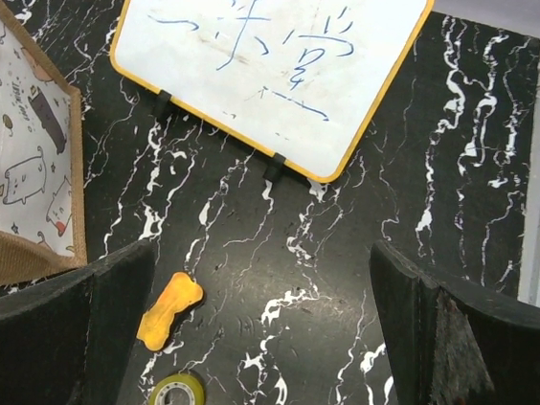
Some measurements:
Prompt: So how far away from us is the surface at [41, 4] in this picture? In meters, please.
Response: ~0.503 m

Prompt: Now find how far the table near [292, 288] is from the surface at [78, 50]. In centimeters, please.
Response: ~39.7 cm

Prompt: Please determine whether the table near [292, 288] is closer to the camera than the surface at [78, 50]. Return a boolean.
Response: true

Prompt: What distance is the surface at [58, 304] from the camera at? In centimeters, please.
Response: ~8.7 cm

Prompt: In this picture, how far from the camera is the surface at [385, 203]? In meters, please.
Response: ~0.416 m

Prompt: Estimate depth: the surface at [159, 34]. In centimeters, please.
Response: ~41.5 cm

